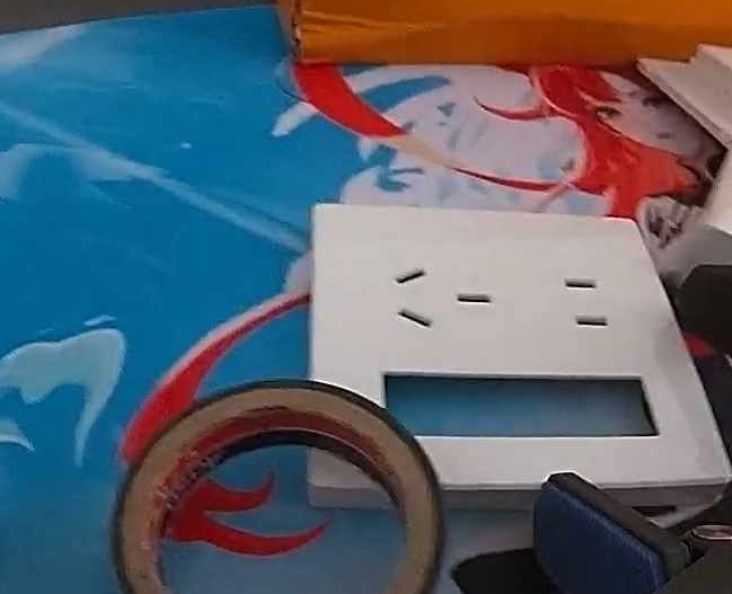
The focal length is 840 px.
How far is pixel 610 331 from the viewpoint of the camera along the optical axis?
184 millimetres

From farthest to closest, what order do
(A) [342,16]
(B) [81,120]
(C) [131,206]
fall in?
(A) [342,16], (B) [81,120], (C) [131,206]

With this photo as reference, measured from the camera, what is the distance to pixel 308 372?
0.596 ft

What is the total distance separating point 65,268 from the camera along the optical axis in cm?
19.8

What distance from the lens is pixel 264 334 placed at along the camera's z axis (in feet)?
0.62

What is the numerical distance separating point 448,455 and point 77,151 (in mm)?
146

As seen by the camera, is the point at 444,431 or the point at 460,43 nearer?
the point at 444,431

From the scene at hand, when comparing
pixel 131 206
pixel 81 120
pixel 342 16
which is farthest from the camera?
pixel 342 16

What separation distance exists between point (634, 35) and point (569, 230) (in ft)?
0.40

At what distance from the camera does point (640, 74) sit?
0.986 feet

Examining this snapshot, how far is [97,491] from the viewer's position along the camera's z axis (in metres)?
0.15

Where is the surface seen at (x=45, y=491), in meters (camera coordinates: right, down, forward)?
(-0.061, 0.038, 0.152)

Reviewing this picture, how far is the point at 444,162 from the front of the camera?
245 mm

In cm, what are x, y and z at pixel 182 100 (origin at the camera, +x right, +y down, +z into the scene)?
(-5.8, -6.3, 26.0)

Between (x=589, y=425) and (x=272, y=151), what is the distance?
12.5 cm

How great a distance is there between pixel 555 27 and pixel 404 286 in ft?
0.47

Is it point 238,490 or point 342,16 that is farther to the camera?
point 342,16

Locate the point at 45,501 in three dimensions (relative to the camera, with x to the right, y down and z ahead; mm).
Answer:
(-61, 40, 150)

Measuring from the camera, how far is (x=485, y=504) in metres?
0.16

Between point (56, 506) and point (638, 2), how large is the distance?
0.25 meters

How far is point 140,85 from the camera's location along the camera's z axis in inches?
10.46

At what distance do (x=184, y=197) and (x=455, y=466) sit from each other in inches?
4.35

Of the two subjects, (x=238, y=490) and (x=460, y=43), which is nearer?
(x=238, y=490)
